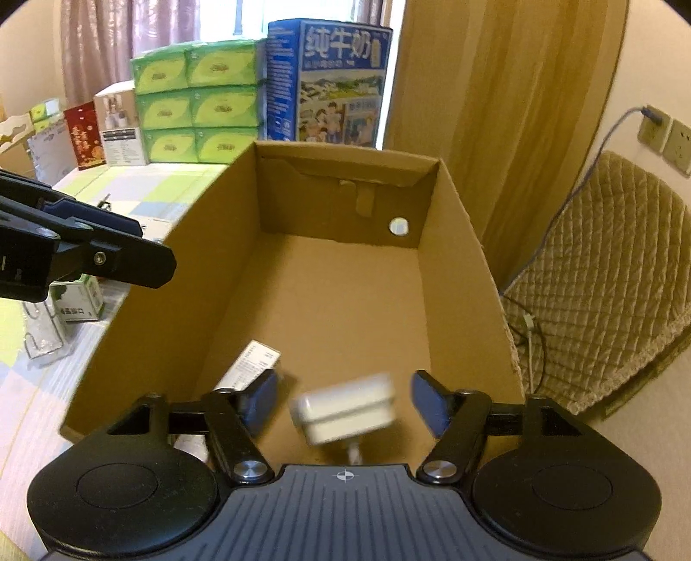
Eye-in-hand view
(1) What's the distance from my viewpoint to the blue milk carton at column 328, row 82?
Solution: 46 centimetres.
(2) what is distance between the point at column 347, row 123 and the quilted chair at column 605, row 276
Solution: 58 centimetres.
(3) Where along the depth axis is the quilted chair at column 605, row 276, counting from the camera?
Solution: 46 centimetres.
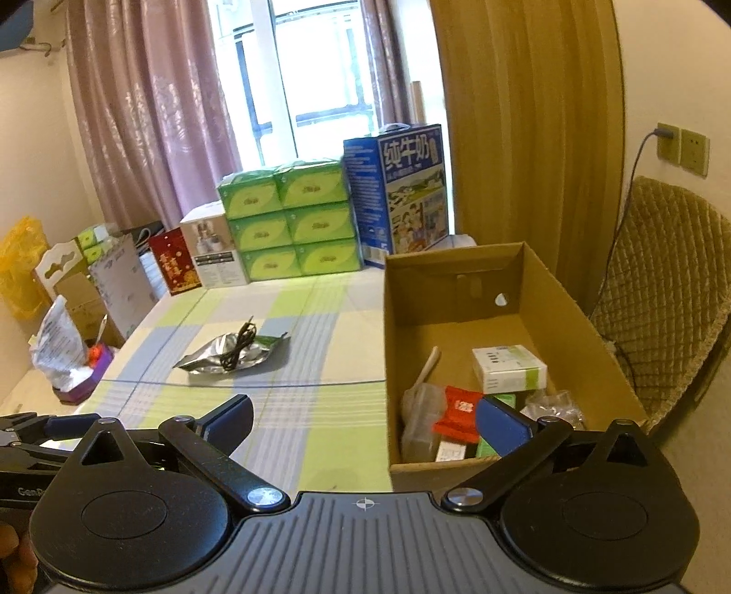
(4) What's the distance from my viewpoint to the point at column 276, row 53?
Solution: 133 centimetres.
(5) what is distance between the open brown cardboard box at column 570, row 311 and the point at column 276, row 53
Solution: 181 centimetres.
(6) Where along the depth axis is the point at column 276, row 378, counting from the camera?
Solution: 51 centimetres.
